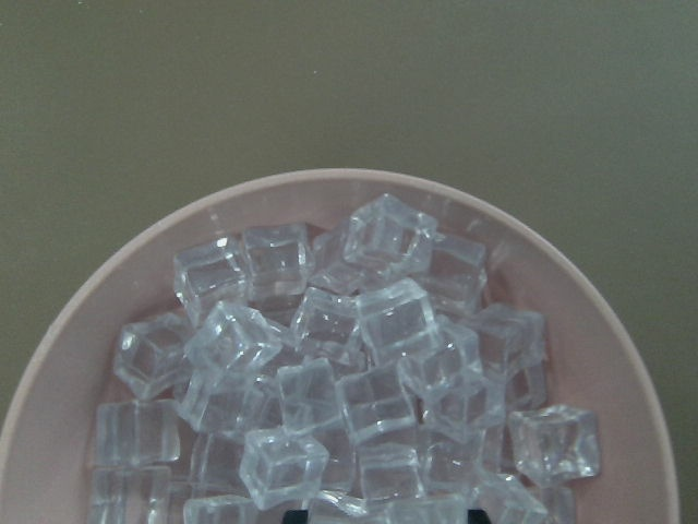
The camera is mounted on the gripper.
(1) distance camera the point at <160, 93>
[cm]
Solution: About 28.2 centimeters from the camera.
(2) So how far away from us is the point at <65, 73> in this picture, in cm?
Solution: Roughly 27.9 centimeters from the viewpoint.
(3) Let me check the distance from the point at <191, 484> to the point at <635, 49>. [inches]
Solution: Close to 13.7 inches.
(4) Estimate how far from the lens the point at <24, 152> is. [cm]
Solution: Its depth is about 27.0 centimeters.
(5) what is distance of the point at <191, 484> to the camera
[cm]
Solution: Somewhere near 20.9 centimeters.
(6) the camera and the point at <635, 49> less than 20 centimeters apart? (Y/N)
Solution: N
